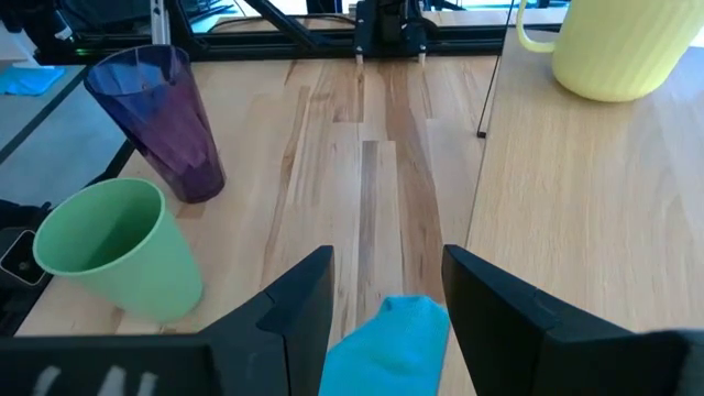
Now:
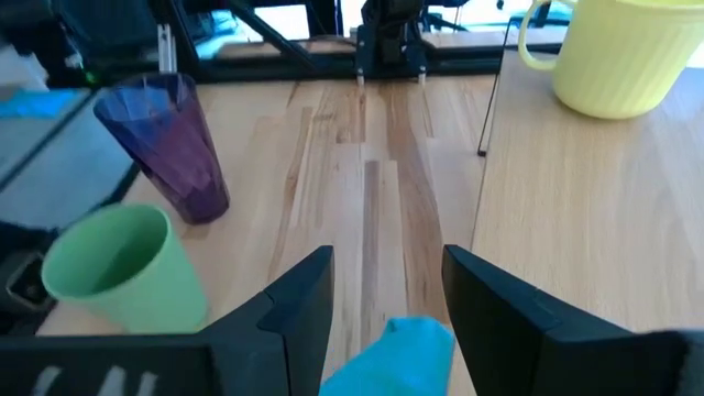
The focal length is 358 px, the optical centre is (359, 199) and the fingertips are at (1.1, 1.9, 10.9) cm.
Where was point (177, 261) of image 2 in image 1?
[172, 239]
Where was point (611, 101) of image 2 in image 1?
[614, 83]
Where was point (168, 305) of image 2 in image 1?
[163, 282]
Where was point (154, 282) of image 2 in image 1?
[148, 259]
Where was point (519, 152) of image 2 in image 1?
[519, 134]
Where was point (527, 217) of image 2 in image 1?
[526, 198]
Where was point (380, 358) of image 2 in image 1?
[375, 336]
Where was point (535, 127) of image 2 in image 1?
[535, 109]
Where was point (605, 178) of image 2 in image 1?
[606, 160]
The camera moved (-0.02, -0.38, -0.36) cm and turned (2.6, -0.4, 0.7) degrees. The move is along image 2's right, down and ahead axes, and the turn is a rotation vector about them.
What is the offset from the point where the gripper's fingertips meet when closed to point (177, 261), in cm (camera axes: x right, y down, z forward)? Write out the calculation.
Same point in image 1: (172, 239)
Lens distortion: small
Without the rotation = (172, 239) rotated by (-2.6, 0.4, -0.7) degrees = (175, 258)
Shift in y = 258 - 261 = -3 px, too small to triangulate
Depth ≈ 27.1 cm
Right of the camera = (x - centre x) * depth / focal length = (177 - 359) * 27.1 / 358 = -13.8 cm
Down from the camera = (y - centre y) * depth / focal length = (261 - 199) * 27.1 / 358 = 4.7 cm
From the fingertips = (right, down, depth) - fingertips = (-13.8, 4.7, 27.1) - (1.1, 1.9, 10.9) = (-14.9, 2.8, 16.2) cm
Would the fingertips close on that exact spot? no
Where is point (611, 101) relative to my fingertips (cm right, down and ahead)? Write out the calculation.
Same point in image 1: (614, 83)
Lens distortion: small
Without the rotation = (614, 83) rotated by (-2.6, 0.4, -0.7) degrees = (613, 97)
Shift in y = 97 - 101 = -4 px, too small to triangulate
Depth ≈ 27.0 cm
Right of the camera ≈ 19.2 cm
Down from the camera ≈ -7.5 cm
From the fingertips = (right, down, depth) - fingertips = (19.2, -7.5, 27.0) - (1.1, 1.9, 10.9) = (18.1, -9.4, 16.1) cm
Would the fingertips close on that exact spot? no
